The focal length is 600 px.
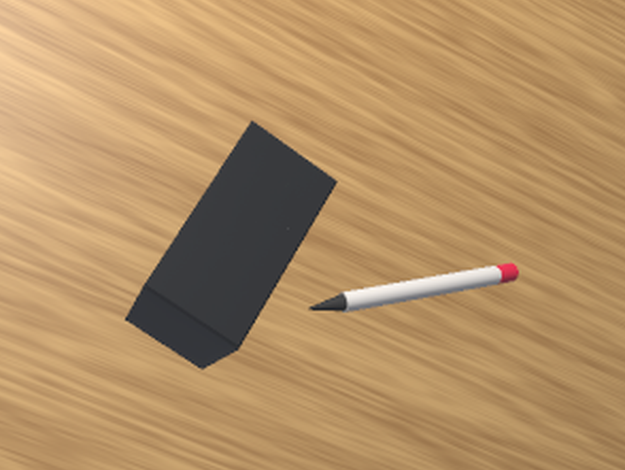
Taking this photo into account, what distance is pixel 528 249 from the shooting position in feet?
1.081

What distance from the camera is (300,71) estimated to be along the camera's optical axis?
309mm

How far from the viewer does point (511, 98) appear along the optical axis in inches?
14.02

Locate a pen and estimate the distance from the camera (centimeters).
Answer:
(419, 288), 28.6 centimeters

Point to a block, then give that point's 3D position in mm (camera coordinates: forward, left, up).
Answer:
(232, 249), at (207, 28, -6)

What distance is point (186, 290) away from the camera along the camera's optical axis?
195 millimetres

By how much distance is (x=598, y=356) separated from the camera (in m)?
0.326

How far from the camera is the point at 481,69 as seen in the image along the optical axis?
354mm

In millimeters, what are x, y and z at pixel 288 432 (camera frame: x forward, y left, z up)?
(247, 11, -84)

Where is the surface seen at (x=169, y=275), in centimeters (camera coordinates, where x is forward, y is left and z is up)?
(19.4, 4.8, -1.4)

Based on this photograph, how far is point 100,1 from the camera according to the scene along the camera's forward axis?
0.279m

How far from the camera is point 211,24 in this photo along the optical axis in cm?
29.8
